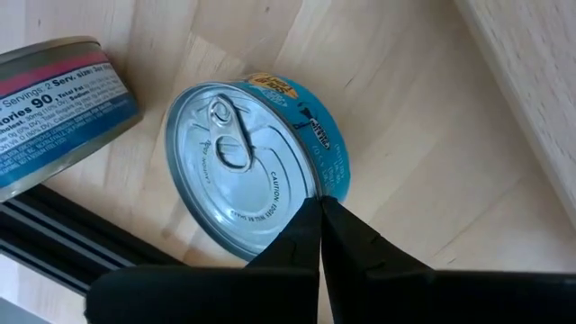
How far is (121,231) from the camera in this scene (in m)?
0.229

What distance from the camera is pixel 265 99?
0.109 meters

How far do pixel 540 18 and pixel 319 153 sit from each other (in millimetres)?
80

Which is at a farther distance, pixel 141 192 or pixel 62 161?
pixel 141 192

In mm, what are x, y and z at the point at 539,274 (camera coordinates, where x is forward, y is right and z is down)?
(35, 31, 14)

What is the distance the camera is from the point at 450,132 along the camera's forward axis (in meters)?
0.149

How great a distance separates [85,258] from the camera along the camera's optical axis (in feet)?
0.764

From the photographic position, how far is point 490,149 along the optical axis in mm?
148

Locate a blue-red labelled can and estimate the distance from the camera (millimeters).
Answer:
(54, 112), 124 millimeters

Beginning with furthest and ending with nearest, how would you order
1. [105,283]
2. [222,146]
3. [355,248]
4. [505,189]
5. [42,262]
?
1. [42,262]
2. [505,189]
3. [222,146]
4. [355,248]
5. [105,283]

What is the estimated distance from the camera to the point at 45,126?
0.122 m

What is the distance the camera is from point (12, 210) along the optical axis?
0.720 ft

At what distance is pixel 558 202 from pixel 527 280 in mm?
163

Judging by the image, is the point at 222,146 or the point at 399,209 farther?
the point at 399,209

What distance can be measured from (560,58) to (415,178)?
0.085 meters

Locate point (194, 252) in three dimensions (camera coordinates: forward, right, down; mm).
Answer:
(223, -74, 67)

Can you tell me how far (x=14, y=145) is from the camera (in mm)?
118
